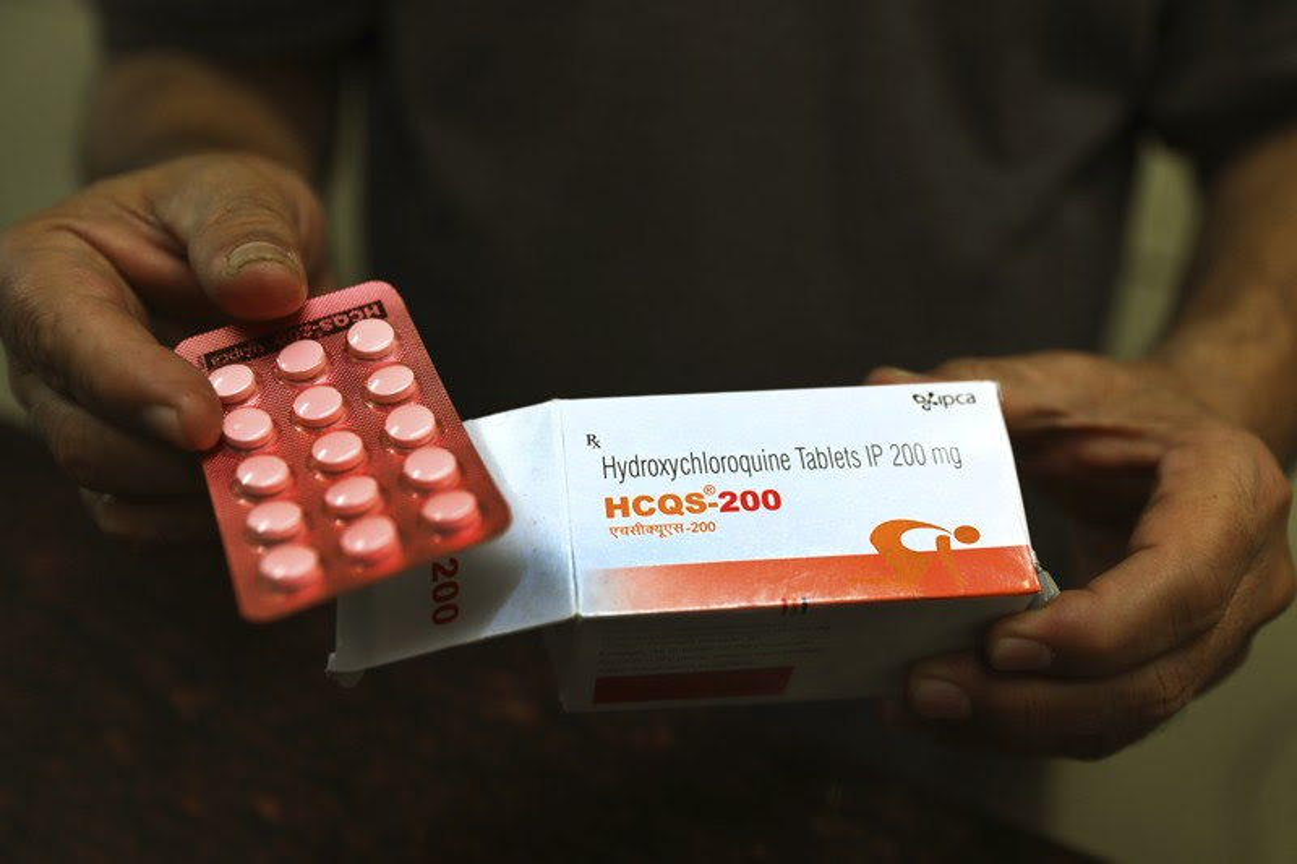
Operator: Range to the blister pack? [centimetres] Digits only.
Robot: 34.2
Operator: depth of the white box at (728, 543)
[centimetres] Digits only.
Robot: 34.5
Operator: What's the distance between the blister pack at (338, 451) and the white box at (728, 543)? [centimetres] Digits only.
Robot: 8.6
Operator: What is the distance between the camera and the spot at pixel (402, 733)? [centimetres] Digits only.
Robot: 43.1
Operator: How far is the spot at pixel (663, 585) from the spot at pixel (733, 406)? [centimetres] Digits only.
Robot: 5.0
